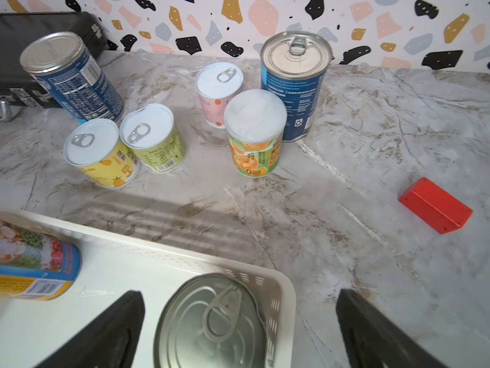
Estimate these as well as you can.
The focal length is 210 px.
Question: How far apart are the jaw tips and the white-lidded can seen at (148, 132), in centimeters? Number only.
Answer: 25.2

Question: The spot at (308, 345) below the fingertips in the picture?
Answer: Yes.

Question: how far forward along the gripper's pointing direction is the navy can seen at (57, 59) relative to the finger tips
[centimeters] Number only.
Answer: 26.2

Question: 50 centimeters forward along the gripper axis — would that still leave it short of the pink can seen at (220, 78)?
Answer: No.

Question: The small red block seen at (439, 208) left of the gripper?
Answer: No.

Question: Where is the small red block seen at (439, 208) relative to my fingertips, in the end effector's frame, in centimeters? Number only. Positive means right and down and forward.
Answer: [22.6, 4.4, 14.0]

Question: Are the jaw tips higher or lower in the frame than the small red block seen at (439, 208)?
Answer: Lower.

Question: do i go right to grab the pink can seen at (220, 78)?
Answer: No.

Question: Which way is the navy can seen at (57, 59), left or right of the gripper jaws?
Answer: left

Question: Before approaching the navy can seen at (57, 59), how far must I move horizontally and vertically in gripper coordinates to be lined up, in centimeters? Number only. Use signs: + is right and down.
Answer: [-25.9, -10.3]

